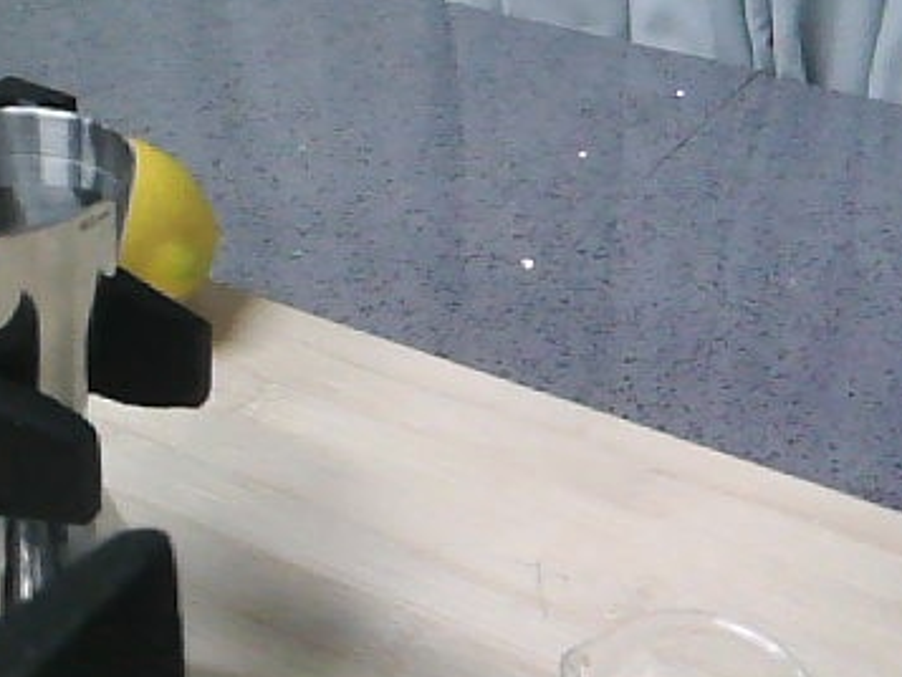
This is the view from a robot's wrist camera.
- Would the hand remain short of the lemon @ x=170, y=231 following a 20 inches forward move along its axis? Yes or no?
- No
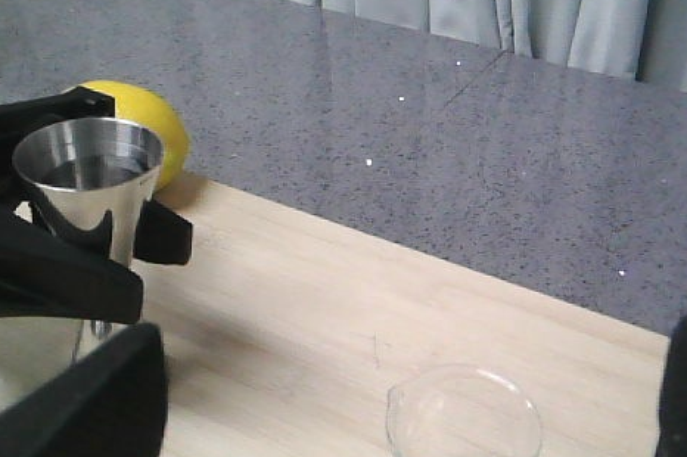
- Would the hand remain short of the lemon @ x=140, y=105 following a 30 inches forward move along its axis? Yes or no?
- No
